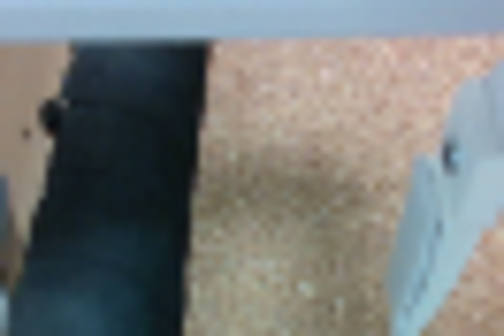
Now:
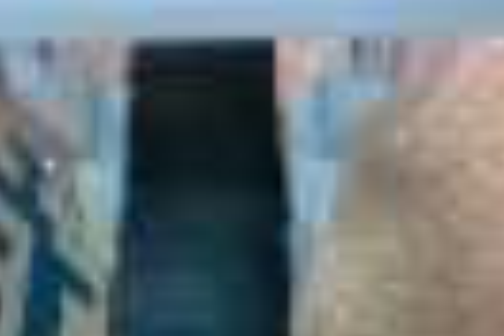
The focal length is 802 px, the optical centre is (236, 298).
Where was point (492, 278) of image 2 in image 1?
out of view
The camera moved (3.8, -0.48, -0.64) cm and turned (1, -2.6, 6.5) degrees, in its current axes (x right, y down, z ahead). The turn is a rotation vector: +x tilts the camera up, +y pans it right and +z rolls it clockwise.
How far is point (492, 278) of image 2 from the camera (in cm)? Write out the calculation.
Match in image 1: out of view, so can't triangulate
Estimated depth ≈ 28.4 cm
